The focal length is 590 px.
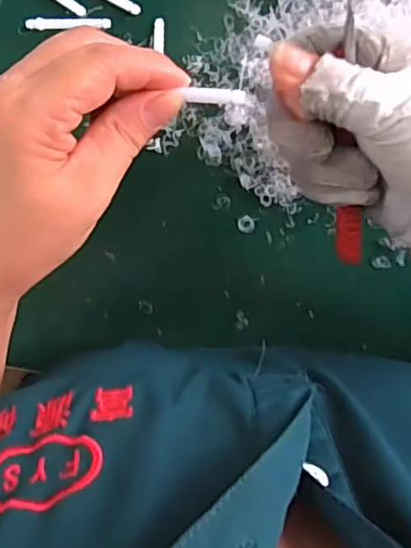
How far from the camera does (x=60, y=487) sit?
0.228m

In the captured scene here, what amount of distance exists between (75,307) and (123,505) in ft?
0.671

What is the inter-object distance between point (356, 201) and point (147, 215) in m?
0.152

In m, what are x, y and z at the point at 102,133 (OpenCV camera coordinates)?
(-0.044, -0.060, 0.240)

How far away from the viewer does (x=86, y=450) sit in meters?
0.238

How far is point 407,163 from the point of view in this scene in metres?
0.257

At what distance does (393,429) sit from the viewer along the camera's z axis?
260 mm

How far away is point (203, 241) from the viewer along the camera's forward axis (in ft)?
1.299

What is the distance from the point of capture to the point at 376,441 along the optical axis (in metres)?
0.251

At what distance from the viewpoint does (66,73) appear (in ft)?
0.699

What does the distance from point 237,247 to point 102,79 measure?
7.79 inches

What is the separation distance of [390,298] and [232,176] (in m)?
0.124

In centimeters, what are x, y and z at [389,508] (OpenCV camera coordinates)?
(5.8, 7.4, 22.5)

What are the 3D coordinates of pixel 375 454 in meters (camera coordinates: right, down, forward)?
(0.060, 0.063, 0.245)

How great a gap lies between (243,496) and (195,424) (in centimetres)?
4.7

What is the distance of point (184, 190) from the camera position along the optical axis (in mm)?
391

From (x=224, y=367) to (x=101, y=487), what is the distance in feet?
0.284

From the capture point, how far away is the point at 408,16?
34.9cm
